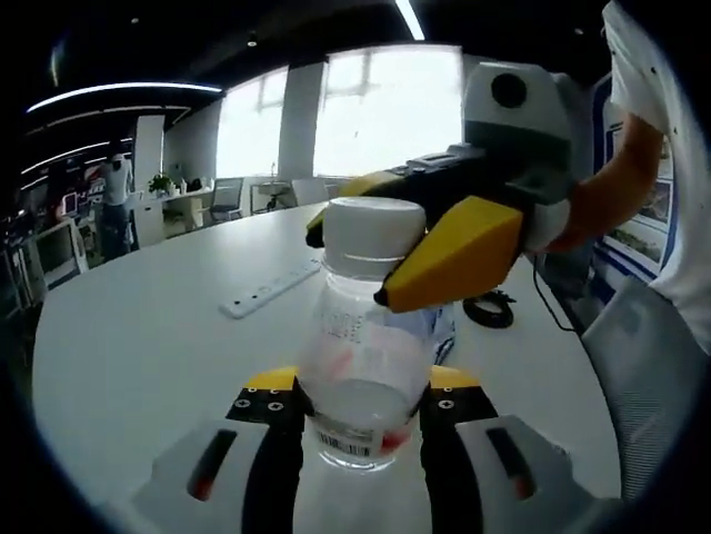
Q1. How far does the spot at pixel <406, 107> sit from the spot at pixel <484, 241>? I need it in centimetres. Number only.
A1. 282.0

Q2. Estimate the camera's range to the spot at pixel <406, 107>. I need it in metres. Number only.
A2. 2.196

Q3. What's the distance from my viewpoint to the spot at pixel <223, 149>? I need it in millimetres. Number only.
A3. 3385

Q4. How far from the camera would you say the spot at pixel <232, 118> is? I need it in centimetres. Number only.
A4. 313.9

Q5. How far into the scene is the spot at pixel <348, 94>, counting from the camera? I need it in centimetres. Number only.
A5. 238.9

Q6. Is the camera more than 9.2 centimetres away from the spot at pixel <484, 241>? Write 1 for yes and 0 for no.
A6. 0

